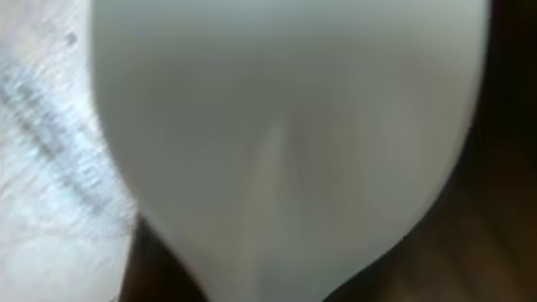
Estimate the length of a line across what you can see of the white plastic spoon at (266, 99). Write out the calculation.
Actual span ≈ 3.9 cm
Edge pixels: (96, 99), (474, 99)
Span in the image = 474 - 96 = 378 px
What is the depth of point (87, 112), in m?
0.085
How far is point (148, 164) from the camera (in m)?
0.079
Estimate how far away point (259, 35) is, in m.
0.073
